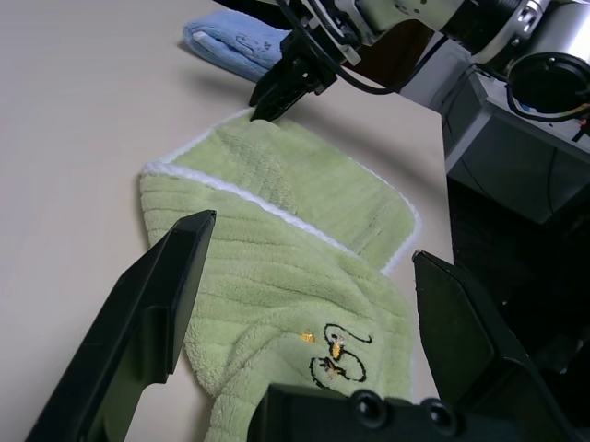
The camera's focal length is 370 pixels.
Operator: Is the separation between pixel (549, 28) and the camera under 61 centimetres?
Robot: Yes
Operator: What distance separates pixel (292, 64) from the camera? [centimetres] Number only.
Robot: 36.9
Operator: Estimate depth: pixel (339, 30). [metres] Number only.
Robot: 0.344
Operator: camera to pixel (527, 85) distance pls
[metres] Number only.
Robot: 0.314
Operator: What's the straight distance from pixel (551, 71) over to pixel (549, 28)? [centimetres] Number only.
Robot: 3.8
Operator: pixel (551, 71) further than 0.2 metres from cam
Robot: Yes
